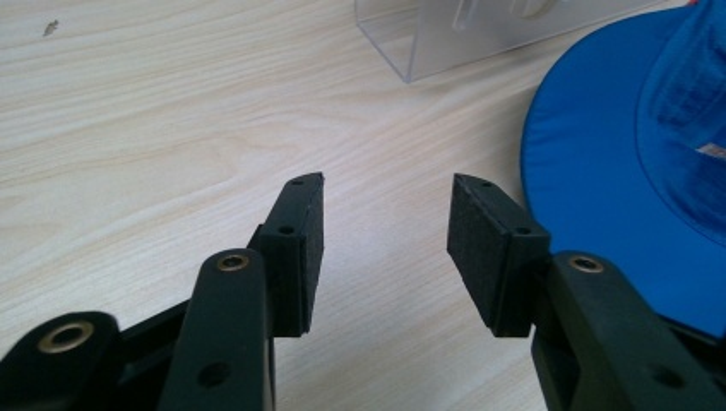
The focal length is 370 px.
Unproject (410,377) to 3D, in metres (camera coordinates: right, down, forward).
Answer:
(0.017, 0.061, 0.132)

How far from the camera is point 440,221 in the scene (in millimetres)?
166

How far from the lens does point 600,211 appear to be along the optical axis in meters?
0.16

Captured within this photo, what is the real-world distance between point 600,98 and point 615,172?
3.9cm

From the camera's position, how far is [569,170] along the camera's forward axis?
166mm

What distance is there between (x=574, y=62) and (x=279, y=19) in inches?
6.82

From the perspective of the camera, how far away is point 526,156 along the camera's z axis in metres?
0.17

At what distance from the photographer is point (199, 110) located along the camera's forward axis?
192 mm

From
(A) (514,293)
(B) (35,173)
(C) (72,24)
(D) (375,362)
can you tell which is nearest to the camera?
(A) (514,293)

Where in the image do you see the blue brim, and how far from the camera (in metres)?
(598, 180), 0.166 metres

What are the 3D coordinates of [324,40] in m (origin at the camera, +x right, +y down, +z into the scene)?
(-0.024, -0.102, 0.228)

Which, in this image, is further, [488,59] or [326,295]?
[488,59]

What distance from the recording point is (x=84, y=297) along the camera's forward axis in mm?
139

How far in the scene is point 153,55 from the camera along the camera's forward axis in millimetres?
212

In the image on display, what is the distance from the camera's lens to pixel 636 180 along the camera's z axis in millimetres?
167

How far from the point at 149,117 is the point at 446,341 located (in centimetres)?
17.6

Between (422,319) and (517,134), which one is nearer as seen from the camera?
(422,319)
